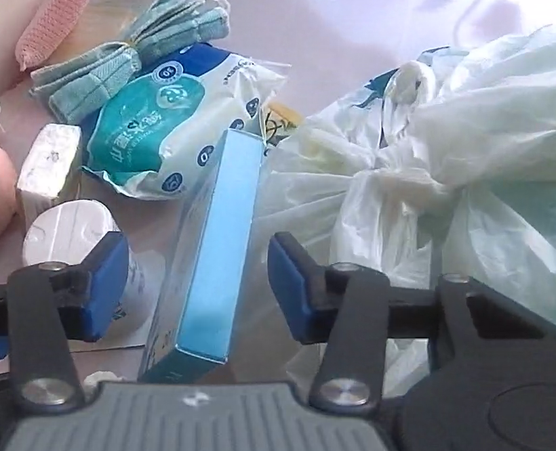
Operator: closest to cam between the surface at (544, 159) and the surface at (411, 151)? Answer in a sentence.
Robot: The surface at (544, 159) is nearer.
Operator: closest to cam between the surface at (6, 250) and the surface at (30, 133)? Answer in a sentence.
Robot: The surface at (6, 250) is nearer.
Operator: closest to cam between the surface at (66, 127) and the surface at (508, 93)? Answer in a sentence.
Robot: The surface at (508, 93) is nearer.
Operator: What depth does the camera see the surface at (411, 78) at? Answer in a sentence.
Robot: It's roughly 0.223 m from the lens.
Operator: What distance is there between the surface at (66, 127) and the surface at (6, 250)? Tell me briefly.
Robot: Close to 0.098 m.
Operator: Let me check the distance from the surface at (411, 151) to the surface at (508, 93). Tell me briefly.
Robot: ~0.045 m
